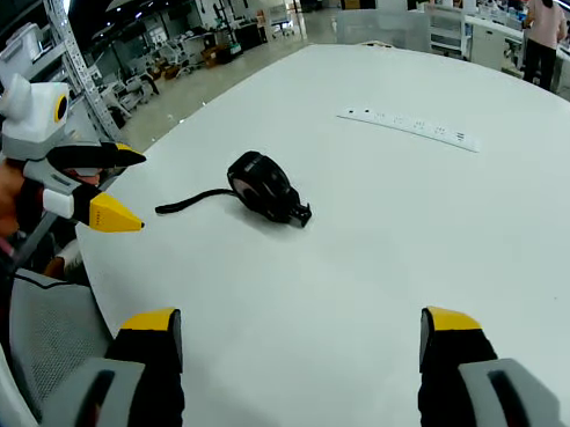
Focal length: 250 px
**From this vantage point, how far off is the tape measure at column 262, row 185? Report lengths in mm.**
approx. 288 millimeters

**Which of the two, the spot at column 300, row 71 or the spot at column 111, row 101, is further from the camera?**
the spot at column 111, row 101

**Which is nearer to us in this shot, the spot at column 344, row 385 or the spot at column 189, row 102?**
the spot at column 344, row 385

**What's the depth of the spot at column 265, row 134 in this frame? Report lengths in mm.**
approx. 483 millimeters

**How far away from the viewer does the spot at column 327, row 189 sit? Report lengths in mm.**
approx. 350 millimeters

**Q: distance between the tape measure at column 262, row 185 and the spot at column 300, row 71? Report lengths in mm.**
approx. 600 millimeters

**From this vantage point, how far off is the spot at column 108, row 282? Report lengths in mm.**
approx. 336 millimeters

